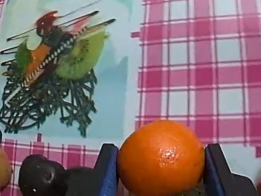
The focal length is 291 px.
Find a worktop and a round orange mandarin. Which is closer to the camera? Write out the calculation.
Worktop: at (244, 17), depth: about 14.9 cm
Round orange mandarin: at (162, 160), depth: about 10.6 cm
Comparison: 10.6 < 14.9
Closer: round orange mandarin
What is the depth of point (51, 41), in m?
0.183
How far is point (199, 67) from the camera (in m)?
0.149
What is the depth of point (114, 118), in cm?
15.3
